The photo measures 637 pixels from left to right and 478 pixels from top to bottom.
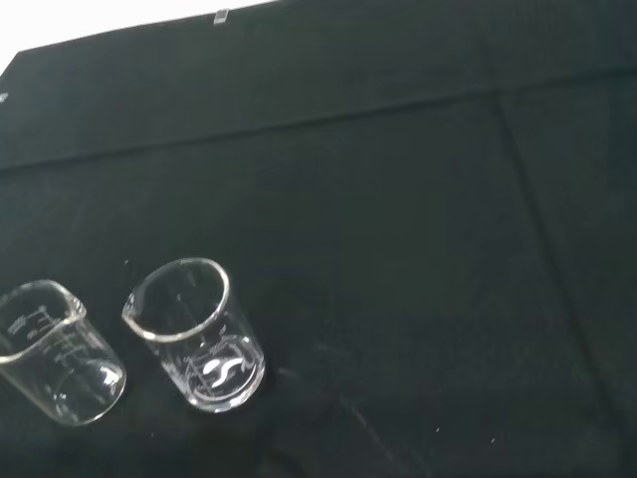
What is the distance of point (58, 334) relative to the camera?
46.6cm

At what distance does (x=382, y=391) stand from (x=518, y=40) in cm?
46.4

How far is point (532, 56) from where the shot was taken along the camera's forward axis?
2.179 ft

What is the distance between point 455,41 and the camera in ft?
2.351

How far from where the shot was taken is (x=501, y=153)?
0.566 m

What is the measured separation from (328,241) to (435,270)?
0.099m

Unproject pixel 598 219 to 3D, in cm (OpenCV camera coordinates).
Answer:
(22.1, -1.7, 48.8)

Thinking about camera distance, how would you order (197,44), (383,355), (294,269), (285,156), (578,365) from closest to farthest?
(578,365)
(383,355)
(294,269)
(285,156)
(197,44)

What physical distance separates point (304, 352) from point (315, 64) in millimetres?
419

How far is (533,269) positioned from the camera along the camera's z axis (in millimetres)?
466

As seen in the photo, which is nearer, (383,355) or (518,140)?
(383,355)

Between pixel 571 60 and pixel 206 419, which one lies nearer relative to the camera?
pixel 206 419

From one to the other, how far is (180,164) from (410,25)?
13.37 inches

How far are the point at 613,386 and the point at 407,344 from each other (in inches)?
5.31

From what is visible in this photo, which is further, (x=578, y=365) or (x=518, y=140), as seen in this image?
(x=518, y=140)

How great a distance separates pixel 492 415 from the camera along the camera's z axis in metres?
0.393

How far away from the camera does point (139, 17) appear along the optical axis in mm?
946

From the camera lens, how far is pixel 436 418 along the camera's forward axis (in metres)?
0.399

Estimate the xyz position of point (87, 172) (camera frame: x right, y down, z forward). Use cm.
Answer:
(-26.1, -7.6, 68.5)

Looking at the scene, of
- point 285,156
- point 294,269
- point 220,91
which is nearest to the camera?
point 294,269

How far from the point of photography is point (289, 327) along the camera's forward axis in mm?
476

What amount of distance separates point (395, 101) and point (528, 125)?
14.5cm

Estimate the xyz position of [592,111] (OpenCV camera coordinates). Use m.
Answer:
(0.257, -0.123, 0.581)
